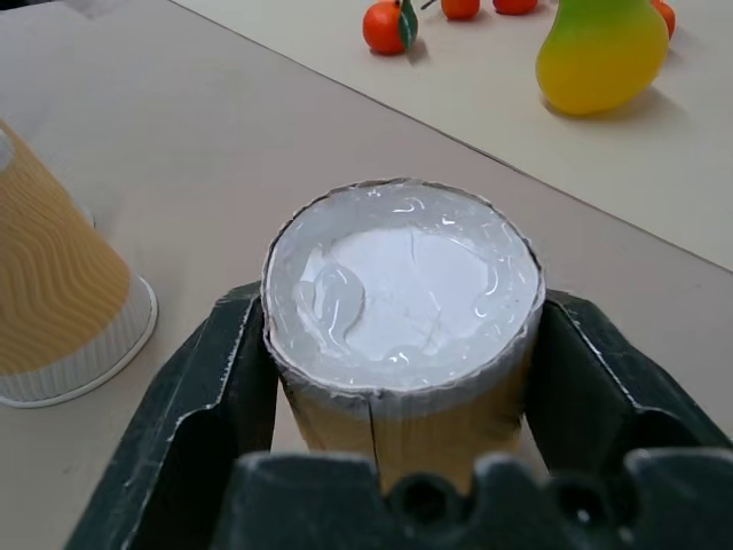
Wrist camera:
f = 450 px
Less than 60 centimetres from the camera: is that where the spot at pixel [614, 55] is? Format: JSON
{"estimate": true}
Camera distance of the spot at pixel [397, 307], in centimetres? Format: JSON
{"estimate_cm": 8.0}
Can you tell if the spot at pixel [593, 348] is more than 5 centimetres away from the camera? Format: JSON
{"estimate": true}
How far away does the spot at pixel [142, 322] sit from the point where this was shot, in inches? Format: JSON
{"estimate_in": 7.8}
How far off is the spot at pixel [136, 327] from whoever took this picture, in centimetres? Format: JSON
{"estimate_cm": 19.5}
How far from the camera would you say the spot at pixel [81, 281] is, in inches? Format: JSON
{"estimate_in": 6.6}
